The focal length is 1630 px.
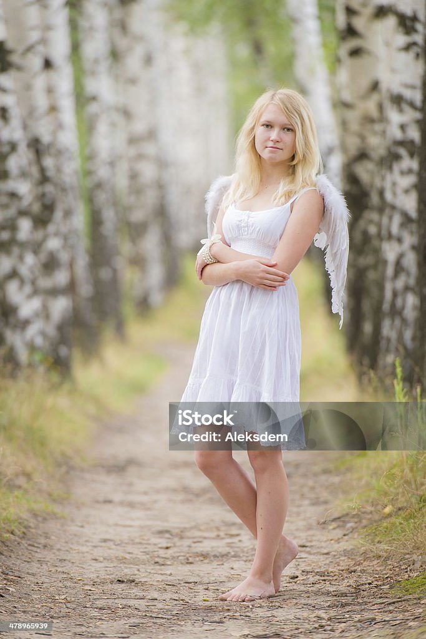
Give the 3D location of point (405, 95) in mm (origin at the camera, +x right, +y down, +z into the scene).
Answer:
(1454, -1691, 12312)

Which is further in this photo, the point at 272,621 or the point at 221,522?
the point at 221,522

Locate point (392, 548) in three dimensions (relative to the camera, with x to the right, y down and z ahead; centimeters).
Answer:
(92, 118, 837)

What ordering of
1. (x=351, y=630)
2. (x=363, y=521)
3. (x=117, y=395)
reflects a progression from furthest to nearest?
1. (x=117, y=395)
2. (x=363, y=521)
3. (x=351, y=630)

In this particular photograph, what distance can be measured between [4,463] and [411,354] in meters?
3.05

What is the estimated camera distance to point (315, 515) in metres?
11.1

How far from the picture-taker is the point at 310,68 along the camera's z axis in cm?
2562

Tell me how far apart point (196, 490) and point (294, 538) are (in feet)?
10.7

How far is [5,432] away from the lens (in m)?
12.2

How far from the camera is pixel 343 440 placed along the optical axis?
14328mm

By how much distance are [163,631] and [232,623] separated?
1.09 ft

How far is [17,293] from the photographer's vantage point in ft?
50.1

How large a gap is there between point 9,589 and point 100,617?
77cm

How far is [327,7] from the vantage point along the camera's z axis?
3030 centimetres

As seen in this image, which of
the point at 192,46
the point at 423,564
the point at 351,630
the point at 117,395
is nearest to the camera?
the point at 351,630

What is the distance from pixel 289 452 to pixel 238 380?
876cm

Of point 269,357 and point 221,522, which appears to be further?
point 221,522

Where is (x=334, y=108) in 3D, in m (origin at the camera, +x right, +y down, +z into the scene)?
(2.75, -4.78, 37.09)

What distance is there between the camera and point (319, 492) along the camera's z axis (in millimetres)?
12273

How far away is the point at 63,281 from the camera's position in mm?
19125

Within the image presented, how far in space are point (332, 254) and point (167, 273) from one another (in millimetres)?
36925

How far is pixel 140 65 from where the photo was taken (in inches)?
1345

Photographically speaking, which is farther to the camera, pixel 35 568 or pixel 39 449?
pixel 39 449
